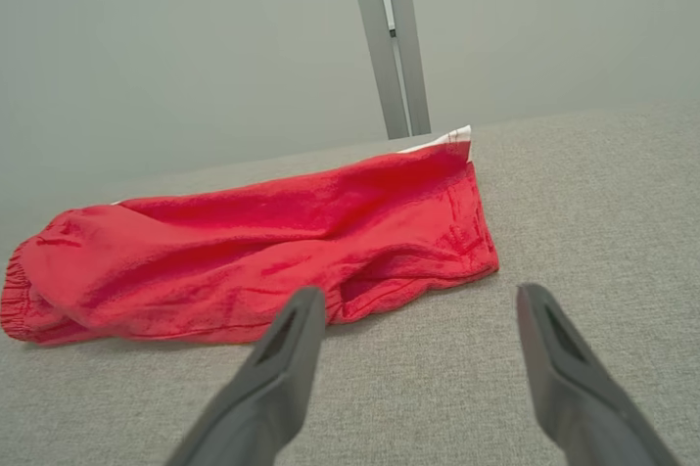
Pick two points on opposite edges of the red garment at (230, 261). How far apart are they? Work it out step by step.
Actual span ≈ 31.2 cm
Edges: (0, 309), (481, 210)
Apparent span = √((481 − 0)² + (309 − 210)²) = 491 px
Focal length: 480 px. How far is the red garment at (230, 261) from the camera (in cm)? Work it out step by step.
Depth = focal length × actual span / apparent span = 480 × 31.2 / 491 = 30.5 cm
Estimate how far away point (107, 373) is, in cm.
27.8
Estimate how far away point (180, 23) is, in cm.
73.1
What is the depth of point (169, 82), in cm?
78.3
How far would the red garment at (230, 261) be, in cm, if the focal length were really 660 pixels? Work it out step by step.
Depth = focal length × actual span / apparent span = 660 × 31.2 / 491 = 41.9 cm
